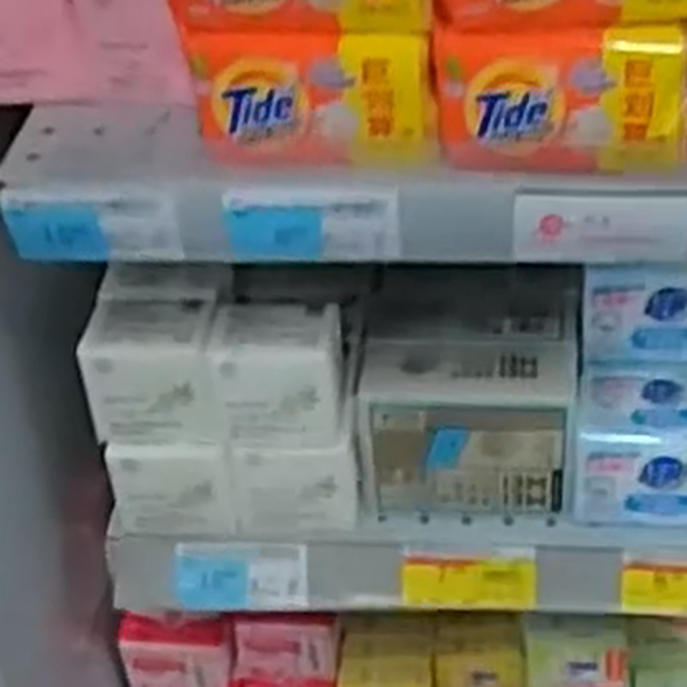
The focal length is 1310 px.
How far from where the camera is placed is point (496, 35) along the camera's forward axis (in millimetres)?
567

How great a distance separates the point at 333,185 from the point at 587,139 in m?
0.116

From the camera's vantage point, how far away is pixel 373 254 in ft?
2.030

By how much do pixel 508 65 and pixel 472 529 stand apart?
0.987 feet

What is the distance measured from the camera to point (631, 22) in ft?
1.826

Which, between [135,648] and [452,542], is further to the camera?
[135,648]

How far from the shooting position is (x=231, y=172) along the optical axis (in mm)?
613

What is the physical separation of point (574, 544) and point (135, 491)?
257 mm

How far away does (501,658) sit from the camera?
3.076 feet

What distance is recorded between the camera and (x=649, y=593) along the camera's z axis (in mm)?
752

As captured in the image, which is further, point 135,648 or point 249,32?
point 135,648

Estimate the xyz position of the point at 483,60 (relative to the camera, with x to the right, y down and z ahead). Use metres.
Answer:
(0.060, -0.121, 0.574)

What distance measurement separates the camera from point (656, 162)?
582 millimetres

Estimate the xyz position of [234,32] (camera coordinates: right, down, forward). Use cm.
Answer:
(-4.6, -13.2, 58.4)

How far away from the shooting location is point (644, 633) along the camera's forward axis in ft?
2.942

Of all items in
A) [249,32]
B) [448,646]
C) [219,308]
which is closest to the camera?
[249,32]

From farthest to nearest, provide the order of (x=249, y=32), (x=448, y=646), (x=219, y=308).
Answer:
(x=448, y=646) > (x=219, y=308) > (x=249, y=32)

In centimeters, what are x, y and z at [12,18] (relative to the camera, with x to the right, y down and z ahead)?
(-15.6, -15.2, 65.8)

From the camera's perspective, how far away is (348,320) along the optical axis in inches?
32.58

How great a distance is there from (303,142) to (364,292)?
239mm

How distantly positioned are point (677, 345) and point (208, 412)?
27.5 cm

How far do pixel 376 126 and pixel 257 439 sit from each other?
0.214 m
